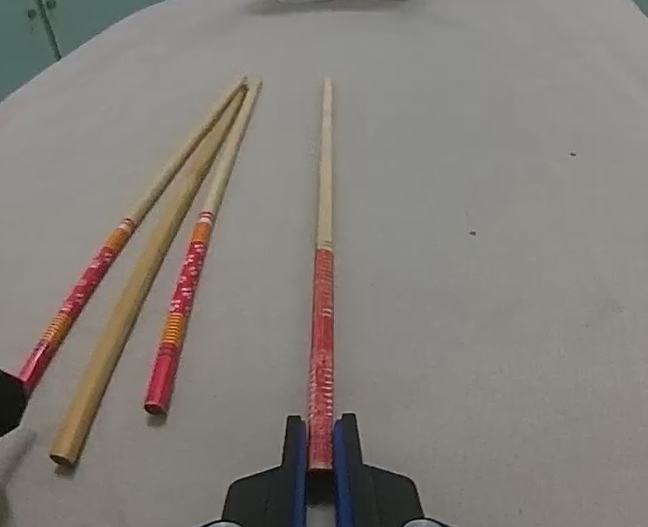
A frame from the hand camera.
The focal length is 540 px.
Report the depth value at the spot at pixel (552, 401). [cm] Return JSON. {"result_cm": 12.9}
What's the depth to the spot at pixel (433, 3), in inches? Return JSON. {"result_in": 16.6}
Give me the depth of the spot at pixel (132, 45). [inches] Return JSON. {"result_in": 18.0}
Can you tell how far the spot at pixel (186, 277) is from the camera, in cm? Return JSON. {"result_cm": 18.0}
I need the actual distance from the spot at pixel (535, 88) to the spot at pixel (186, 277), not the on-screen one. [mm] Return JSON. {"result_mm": 212}
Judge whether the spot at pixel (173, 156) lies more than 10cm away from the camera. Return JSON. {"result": true}
